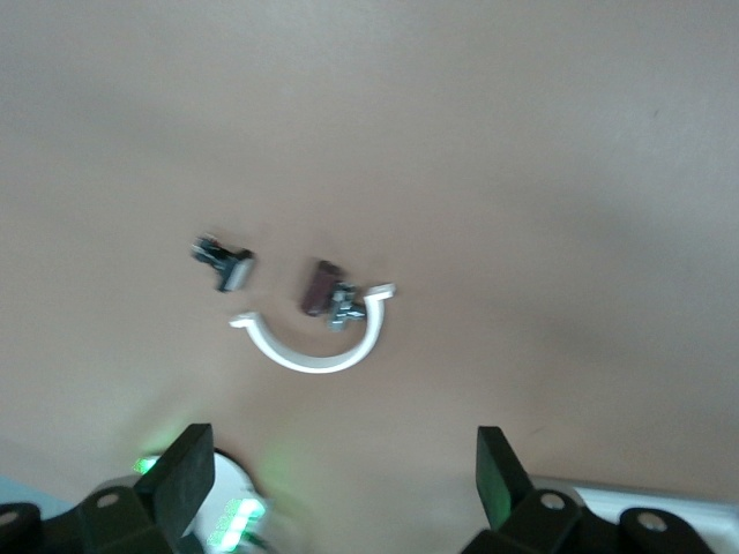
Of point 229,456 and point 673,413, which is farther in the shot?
point 229,456

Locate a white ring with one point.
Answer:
[314,364]

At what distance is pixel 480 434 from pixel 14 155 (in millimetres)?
611

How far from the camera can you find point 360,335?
546 millimetres

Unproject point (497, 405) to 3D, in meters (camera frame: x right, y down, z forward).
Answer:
(0.156, 0.156, 0.562)

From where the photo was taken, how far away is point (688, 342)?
0.49m

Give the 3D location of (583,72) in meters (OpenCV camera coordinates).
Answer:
(0.192, -0.191, 0.404)

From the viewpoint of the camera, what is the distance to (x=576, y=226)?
46.0 cm

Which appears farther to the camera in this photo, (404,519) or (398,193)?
(404,519)

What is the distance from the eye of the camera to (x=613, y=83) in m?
0.41

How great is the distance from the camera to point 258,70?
1.447 ft

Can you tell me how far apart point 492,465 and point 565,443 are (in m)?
0.51

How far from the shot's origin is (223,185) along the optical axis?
19.42 inches

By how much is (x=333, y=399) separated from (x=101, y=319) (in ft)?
1.07

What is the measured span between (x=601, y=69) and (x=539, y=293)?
0.23 m

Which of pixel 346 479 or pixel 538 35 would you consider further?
pixel 346 479

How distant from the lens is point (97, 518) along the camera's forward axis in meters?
0.10

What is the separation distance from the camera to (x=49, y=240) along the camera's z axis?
55.2cm
